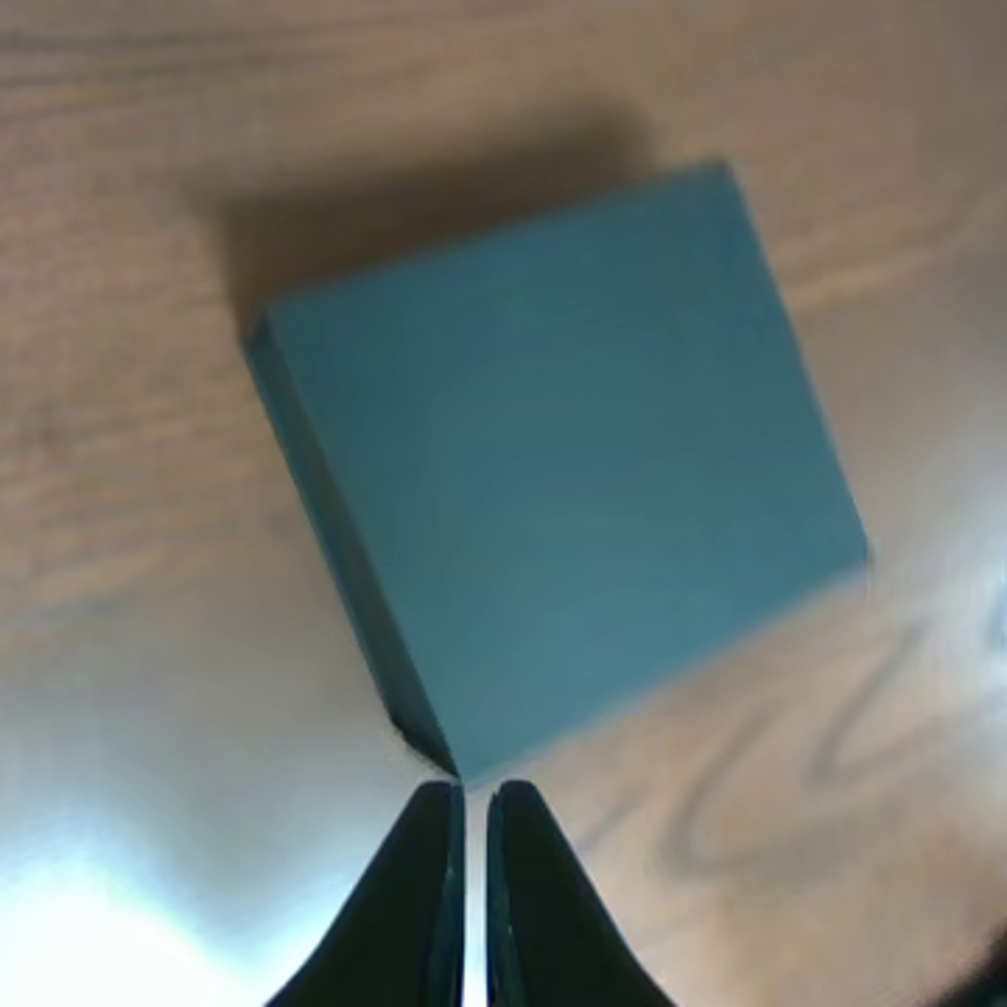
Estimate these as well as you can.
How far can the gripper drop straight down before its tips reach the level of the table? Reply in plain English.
I'd estimate 30.6 cm.
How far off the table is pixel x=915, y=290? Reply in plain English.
It's 0.0 cm up.
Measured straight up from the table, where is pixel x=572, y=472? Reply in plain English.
It's 8.9 cm up.
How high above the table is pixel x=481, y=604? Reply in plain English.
Its height is 9.0 cm.
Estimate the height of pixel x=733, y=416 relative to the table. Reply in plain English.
Its height is 9.0 cm.
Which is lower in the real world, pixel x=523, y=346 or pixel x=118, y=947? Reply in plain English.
It's pixel x=118, y=947.
